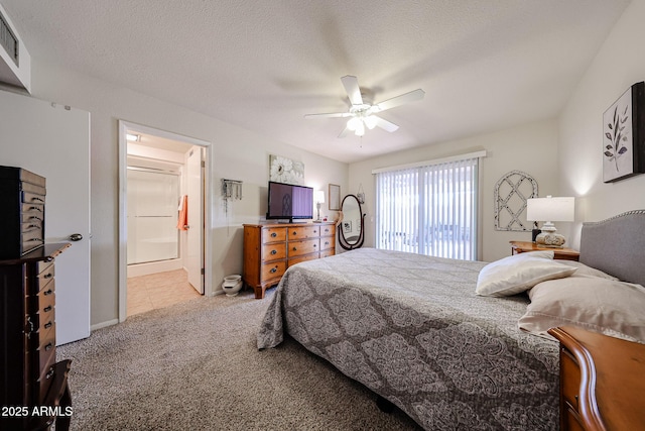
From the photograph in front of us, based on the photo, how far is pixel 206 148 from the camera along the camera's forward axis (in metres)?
2.85

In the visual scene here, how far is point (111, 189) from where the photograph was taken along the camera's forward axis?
2135 mm

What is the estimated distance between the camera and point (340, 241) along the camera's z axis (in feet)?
15.9

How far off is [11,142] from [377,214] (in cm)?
468

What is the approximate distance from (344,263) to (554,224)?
120 inches

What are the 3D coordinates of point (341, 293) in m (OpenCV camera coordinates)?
(0.13, 0.54, 1.47)

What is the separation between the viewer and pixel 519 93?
7.23ft

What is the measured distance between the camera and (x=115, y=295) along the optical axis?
2168mm

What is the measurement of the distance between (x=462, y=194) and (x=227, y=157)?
3731 mm

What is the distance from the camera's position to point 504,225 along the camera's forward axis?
3.15 m

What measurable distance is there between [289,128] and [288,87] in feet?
3.33

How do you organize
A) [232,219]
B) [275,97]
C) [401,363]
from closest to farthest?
[401,363] < [275,97] < [232,219]

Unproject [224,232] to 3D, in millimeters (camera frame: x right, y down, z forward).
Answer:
(-1412, 246, 3025)

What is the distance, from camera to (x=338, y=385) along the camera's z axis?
4.64ft

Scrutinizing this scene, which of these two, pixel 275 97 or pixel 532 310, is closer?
pixel 532 310

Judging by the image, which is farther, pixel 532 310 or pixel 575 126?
pixel 575 126

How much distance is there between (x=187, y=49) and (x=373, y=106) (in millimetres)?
1639

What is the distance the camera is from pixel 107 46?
5.46ft

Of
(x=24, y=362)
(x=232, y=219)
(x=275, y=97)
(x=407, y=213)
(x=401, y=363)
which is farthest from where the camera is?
(x=407, y=213)

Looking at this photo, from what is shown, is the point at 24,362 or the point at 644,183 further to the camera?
the point at 644,183

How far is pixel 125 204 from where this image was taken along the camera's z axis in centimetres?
222

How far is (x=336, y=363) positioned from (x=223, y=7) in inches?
96.5

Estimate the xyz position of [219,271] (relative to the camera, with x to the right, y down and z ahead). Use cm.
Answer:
(-146, 78, 298)
